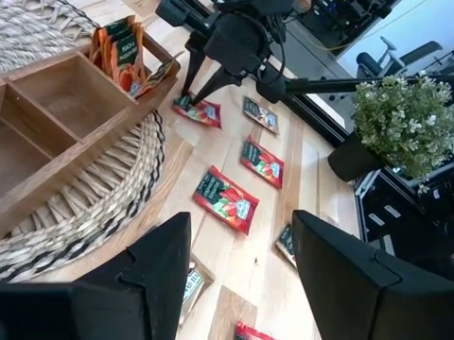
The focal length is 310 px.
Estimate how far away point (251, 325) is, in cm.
28.9
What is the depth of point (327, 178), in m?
0.567
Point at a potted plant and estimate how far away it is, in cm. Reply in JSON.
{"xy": [406, 136], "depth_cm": 48.7}
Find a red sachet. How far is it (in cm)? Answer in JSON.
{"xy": [225, 199], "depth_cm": 35.9}
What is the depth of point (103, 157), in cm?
29.2
